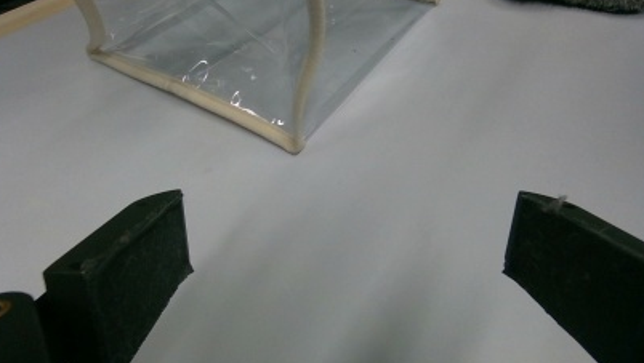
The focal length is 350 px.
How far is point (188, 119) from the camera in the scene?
24.1 cm

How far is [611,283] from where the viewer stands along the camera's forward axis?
6.3 centimetres

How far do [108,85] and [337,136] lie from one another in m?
0.181

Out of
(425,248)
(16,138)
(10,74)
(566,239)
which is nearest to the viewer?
(566,239)

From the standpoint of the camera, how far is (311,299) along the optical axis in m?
0.168

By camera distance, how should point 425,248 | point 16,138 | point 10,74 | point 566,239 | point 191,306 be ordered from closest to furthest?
point 566,239 → point 191,306 → point 425,248 → point 16,138 → point 10,74

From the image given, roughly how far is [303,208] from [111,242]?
0.142m

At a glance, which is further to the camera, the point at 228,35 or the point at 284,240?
the point at 228,35

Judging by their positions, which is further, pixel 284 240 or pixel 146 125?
pixel 146 125

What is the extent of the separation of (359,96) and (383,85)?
2.4 cm

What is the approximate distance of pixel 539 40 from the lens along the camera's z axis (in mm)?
313

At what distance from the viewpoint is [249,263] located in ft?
0.584

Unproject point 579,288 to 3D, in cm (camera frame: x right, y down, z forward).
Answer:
(5.0, 2.1, 6.8)

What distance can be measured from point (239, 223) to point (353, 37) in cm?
20.4

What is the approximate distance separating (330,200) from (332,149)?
40 mm

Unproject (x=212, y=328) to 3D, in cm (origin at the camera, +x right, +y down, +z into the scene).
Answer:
(-5.0, 6.8, 15.8)

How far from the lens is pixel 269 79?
0.269m

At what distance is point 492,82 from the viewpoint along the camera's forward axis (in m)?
0.275

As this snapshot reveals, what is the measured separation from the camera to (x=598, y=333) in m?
0.066

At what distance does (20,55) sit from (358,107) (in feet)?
0.929

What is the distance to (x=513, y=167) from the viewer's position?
0.731 ft

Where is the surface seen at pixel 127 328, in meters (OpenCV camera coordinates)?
(-0.035, 0.026, 0.061)

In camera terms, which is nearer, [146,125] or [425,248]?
[425,248]
